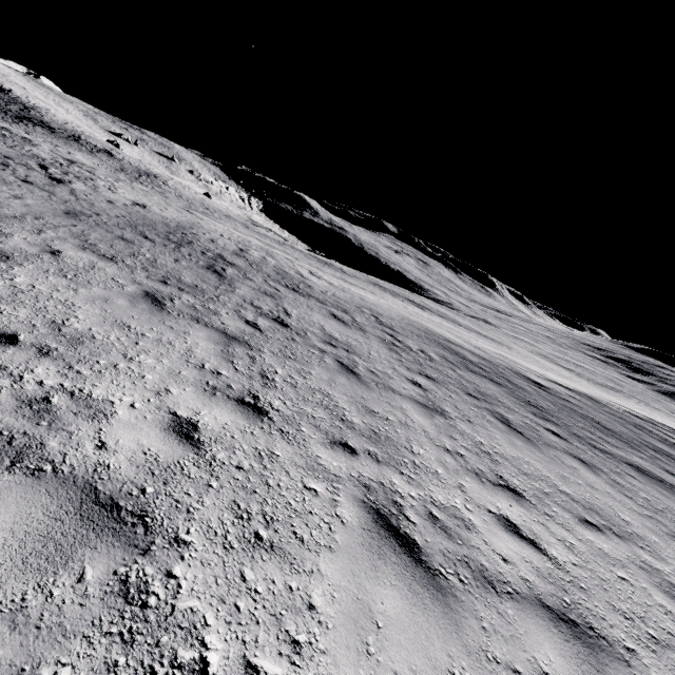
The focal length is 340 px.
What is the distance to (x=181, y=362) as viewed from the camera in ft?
15.7

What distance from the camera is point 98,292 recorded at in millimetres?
5785

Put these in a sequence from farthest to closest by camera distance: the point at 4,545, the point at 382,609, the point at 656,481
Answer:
the point at 656,481
the point at 382,609
the point at 4,545

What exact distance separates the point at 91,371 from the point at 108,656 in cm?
293

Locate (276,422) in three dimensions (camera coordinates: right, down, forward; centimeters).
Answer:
(-78, 110, 436)

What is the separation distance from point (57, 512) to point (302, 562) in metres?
1.72

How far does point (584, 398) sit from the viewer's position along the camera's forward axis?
15633 mm

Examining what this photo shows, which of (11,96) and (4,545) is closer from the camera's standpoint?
(4,545)

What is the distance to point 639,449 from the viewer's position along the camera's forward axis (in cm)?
1072

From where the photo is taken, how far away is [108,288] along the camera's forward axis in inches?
241

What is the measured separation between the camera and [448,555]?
3.34 metres

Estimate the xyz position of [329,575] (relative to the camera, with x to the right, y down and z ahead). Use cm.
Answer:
(-6, 183, 260)

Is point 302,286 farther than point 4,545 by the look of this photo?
Yes

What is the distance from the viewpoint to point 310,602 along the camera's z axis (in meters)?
2.34

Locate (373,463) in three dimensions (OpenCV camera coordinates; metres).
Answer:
(0.47, 1.64, 4.39)

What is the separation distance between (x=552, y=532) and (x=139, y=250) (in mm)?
10640

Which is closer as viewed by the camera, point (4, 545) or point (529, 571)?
point (4, 545)

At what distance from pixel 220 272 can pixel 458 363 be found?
8.60 m

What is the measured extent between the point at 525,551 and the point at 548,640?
44.6 inches

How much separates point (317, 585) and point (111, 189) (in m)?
19.0

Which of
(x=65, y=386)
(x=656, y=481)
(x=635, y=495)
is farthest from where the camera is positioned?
(x=656, y=481)

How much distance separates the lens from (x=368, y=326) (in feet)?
38.8

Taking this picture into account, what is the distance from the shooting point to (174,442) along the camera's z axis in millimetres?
3275
